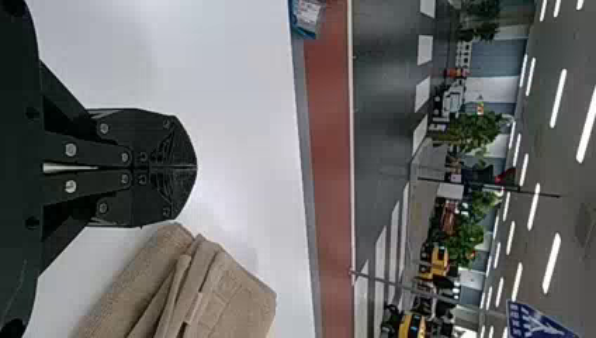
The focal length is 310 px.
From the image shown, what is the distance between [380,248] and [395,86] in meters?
2.557

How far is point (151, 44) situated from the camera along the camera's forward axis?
26.6 cm

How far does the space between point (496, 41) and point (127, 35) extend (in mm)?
15420

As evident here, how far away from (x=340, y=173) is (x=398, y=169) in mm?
2911

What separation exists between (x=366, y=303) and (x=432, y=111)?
21.210 ft

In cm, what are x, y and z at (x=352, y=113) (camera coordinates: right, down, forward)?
(54.5, -54.9, 307.7)

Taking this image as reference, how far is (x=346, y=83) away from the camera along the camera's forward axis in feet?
9.385

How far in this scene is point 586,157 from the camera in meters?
4.803

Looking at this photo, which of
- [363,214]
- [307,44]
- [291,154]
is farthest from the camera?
[363,214]

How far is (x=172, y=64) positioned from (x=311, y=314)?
1.824ft

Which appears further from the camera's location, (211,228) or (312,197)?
(312,197)

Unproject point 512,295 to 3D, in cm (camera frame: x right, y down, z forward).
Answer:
(583.8, 346.6, 821.0)

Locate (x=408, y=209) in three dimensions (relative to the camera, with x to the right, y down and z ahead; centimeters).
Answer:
(243.1, 91.2, 670.7)

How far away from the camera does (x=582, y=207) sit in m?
4.660

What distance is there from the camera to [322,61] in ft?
7.723

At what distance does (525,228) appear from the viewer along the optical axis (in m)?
8.180

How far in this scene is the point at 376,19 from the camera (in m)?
3.458

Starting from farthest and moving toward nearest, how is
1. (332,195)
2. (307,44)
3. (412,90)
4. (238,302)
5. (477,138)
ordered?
(477,138) → (412,90) → (332,195) → (307,44) → (238,302)

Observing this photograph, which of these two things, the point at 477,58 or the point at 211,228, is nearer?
the point at 211,228

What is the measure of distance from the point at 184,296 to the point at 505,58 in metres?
15.462

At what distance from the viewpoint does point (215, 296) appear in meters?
0.318

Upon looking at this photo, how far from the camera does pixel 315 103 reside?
7.663 feet

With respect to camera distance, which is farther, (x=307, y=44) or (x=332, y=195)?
(x=332, y=195)
